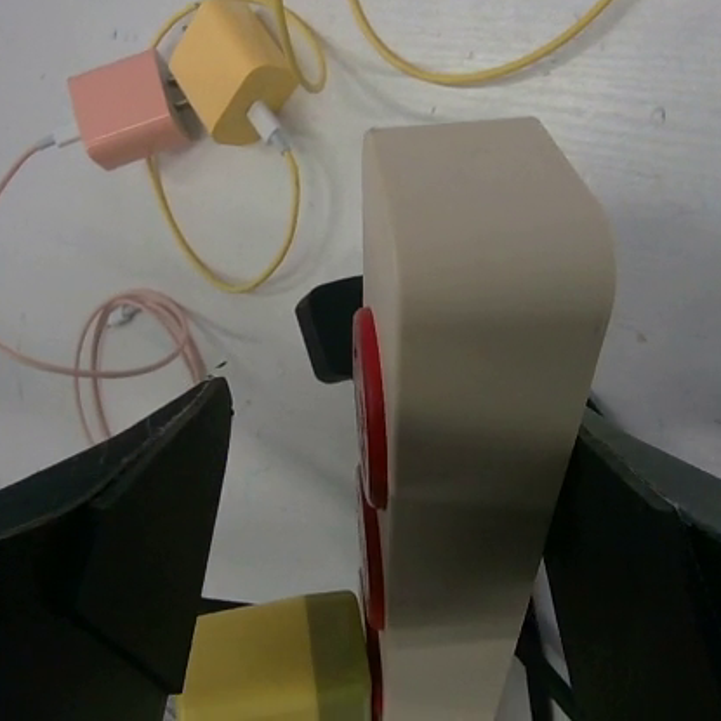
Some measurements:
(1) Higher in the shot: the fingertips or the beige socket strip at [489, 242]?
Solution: The beige socket strip at [489, 242].
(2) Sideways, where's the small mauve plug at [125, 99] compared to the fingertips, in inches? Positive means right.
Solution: -4.4
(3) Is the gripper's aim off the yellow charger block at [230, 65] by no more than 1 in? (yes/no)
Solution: No.
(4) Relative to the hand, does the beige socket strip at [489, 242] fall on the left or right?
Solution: right
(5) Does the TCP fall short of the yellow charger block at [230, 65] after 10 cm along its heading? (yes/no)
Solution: Yes.
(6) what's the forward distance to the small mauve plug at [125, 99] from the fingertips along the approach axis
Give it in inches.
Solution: 7.2
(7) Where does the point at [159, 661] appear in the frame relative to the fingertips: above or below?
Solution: Below.
